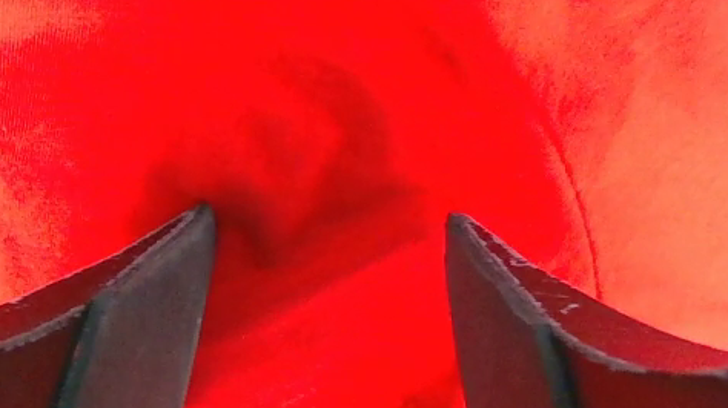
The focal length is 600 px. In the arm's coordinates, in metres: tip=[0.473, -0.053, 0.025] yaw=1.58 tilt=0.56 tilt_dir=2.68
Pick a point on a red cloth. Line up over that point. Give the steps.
Red cloth: pixel (341, 11)
Spot straight below the gripper: (325, 220)
Gap right in the image ≈ 0.005 m
Gap up in the image ≈ 0.051 m
Image right, in the arm's axes = (cos(yaw), sin(yaw)) = (cos(1.58), sin(1.58)) = (-0.009, 1.000)
Image up, in the arm's axes = (-sin(yaw), cos(yaw)) = (-1.000, -0.009)
Move = gap right · image right + gap up · image up = 0.005 · (-0.009, 1.000) + 0.051 · (-1.000, -0.009) = (-0.051, 0.005) m
Target = tip + move = (0.473, -0.053) + (-0.051, 0.005) = (0.422, -0.048) m
Length of the move = √((-0.051)² + 0.005²) = 0.051 m
Already lined up (within 0.02 m)? 0.051 ≥ 0.02, so no
